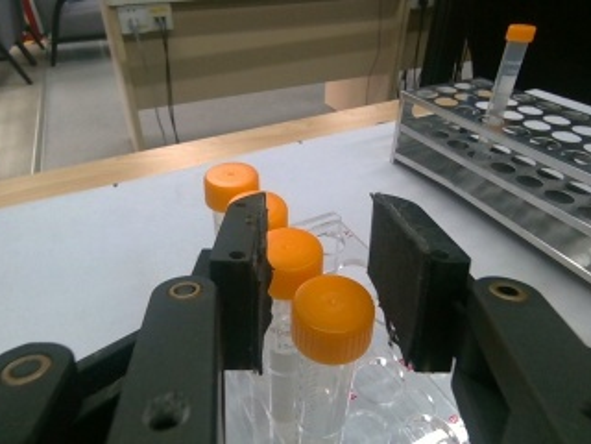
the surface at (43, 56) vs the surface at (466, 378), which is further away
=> surface at (43, 56)
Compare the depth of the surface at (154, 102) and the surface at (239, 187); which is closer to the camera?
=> surface at (239, 187)
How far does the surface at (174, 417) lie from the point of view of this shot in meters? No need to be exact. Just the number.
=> 0.05
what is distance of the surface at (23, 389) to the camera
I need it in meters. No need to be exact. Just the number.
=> 0.05
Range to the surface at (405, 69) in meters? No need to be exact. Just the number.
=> 1.77
